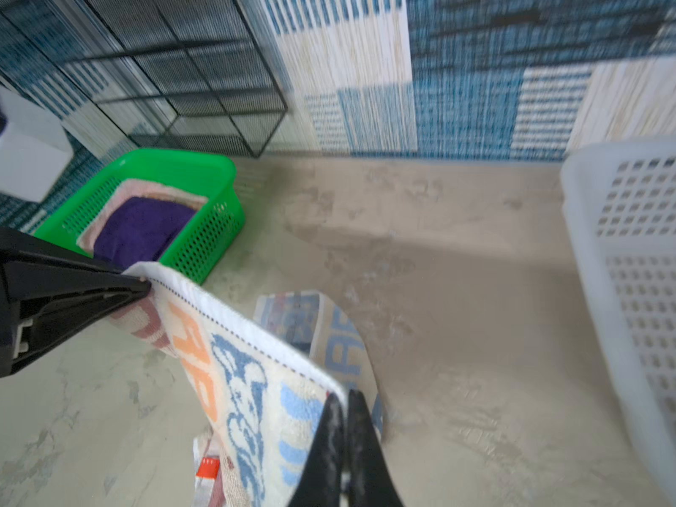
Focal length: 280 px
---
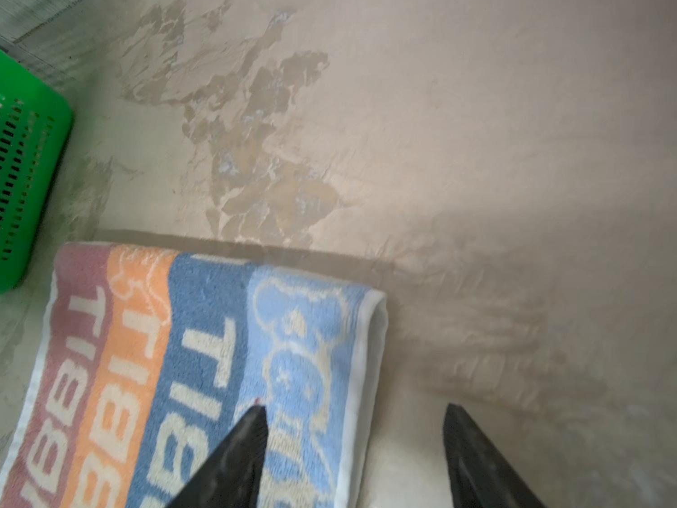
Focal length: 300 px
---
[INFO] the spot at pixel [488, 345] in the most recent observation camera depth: 11.3 cm
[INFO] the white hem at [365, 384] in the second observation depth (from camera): 12.3 cm
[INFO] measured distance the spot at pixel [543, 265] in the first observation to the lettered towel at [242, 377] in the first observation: 32.6 cm
